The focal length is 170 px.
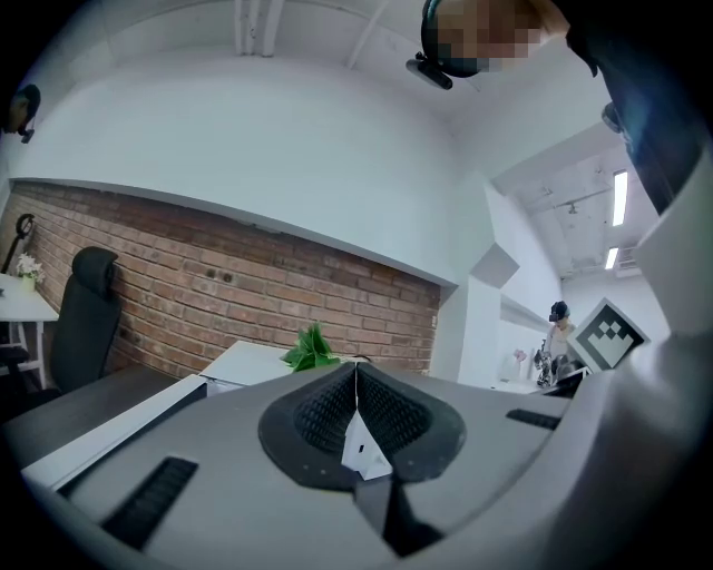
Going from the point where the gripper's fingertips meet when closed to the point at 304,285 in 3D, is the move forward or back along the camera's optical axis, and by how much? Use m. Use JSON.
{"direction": "forward", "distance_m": 0.550}

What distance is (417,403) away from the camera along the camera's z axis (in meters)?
0.060

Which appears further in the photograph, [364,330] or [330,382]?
[364,330]

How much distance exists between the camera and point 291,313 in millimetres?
625

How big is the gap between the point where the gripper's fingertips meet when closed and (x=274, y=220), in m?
0.573

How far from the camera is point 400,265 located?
72.7cm

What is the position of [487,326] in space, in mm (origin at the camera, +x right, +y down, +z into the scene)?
(767, 256, 818)

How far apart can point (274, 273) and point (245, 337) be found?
0.271 m

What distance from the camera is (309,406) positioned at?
0.063 m

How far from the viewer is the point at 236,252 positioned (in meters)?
0.568

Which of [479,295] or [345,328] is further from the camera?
[479,295]

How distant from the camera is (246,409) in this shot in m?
0.052

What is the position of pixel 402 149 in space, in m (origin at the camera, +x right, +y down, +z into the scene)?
(0.275, -0.786, 0.817)

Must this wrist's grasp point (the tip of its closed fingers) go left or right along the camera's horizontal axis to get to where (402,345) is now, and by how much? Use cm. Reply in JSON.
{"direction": "right", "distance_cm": 22.9}

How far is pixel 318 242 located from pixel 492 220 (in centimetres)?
89.6

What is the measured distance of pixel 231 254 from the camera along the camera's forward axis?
0.559m

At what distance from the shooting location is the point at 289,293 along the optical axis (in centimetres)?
63.2

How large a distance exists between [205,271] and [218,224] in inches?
7.68

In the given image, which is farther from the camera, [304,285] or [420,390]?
[304,285]

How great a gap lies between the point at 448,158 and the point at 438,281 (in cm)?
100.5

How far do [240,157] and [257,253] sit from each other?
39.0cm

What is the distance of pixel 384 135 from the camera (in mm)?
780

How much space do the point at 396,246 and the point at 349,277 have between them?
0.243 m

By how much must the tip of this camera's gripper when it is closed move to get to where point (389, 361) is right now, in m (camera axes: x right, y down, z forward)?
(0.154, 0.327, 0.652)

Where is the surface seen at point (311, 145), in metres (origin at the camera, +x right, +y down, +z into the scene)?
(-0.193, -0.599, 0.596)

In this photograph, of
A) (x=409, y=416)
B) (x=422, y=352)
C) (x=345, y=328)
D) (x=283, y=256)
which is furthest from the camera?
(x=422, y=352)

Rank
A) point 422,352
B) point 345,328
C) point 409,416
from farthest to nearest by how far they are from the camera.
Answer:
point 422,352 → point 345,328 → point 409,416
